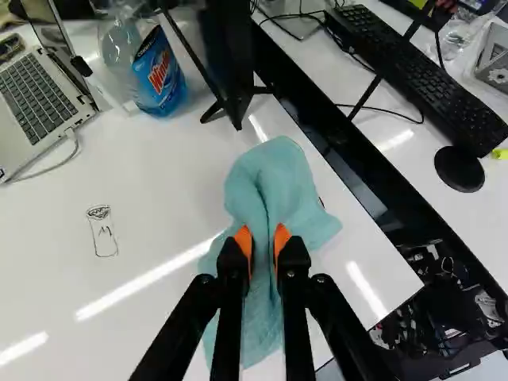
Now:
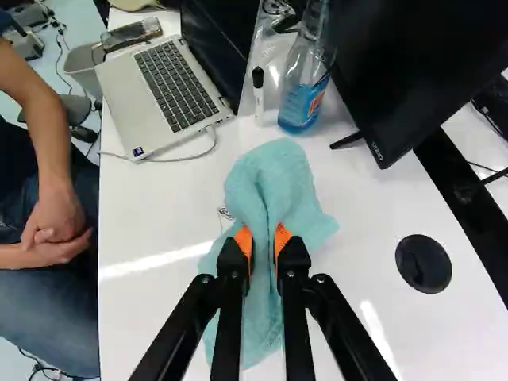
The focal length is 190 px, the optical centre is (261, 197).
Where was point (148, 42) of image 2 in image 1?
[9, 61]
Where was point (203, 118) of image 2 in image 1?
[62, 122]
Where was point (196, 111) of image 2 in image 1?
[54, 117]
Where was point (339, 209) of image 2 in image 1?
[212, 181]
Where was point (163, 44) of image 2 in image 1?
[22, 59]
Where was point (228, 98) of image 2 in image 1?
[88, 95]
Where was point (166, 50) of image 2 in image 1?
[25, 63]
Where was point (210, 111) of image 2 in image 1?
[69, 113]
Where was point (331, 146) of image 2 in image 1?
[201, 120]
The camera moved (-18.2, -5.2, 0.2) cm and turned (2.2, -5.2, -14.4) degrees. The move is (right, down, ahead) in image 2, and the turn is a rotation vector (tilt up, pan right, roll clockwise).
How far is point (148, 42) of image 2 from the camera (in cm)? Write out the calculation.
In image 1: (9, 61)
Lens distortion: too large to triangulate
Estimated depth ≈ 47.7 cm
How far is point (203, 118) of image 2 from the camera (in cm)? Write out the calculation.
In image 1: (62, 122)
Lens distortion: too large to triangulate
Estimated depth ≈ 38.5 cm
